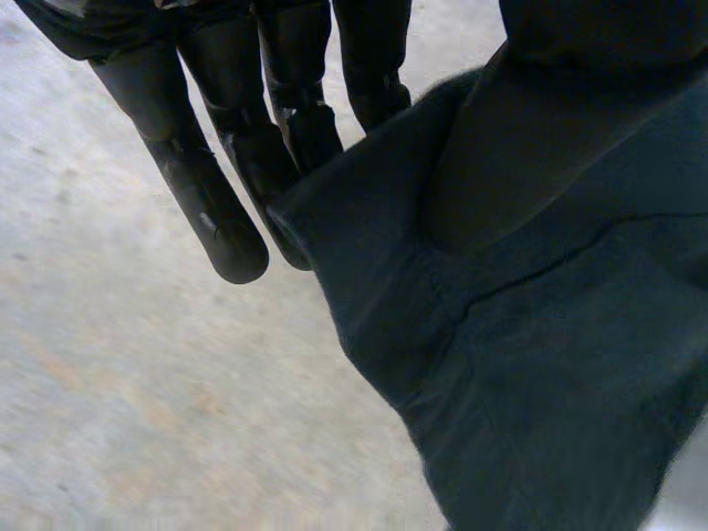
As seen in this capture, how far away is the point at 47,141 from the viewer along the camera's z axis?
671 mm

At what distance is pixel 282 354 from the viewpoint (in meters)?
0.636

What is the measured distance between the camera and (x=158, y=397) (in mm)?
603

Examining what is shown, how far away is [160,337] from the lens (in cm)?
62.2

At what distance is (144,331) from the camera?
2.039 ft

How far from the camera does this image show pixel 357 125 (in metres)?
0.740

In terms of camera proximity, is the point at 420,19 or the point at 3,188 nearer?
the point at 3,188

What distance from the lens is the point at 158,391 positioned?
60.5 centimetres

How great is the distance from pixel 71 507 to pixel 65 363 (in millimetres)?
186

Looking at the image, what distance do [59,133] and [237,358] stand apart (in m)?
0.456

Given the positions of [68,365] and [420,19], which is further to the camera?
[420,19]

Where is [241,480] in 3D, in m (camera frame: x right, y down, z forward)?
(-0.155, 0.289, 0.590)

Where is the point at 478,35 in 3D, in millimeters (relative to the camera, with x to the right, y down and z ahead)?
(233, -441, 814)

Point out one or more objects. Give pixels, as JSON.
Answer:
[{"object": "cloth", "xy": [531, 365]}]

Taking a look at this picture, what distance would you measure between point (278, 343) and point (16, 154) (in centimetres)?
49.8

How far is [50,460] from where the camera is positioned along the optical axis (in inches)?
22.43

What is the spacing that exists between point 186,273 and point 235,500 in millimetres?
326
